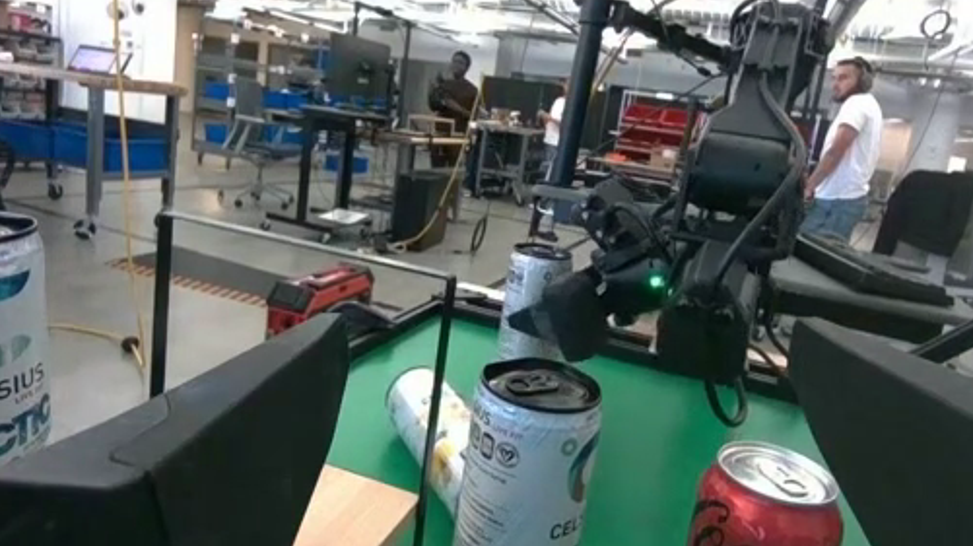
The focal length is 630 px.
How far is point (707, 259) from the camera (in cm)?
40.8
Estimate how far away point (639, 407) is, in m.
0.640
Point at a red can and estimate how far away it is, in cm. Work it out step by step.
Pixel: (766, 525)
Opposite edges: (696, 509), (838, 509)
Span in the image = 838 − 696 = 142 px
Actual span ≈ 6.0 cm
Distance = focal length × actual span ÷ span in the image = 630 × 6.0 ÷ 142 = 26.6 cm
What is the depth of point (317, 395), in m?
0.092
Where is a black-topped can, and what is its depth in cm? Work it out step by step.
Pixel: (536, 399)
Opposite edges: (466, 463), (589, 480)
Span in the image = √((589 − 466)² + (480 − 463)²) = 124 px
Actual span ≈ 5.3 cm
Distance = focal length × actual span ÷ span in the image = 630 × 5.3 ÷ 124 = 26.9 cm
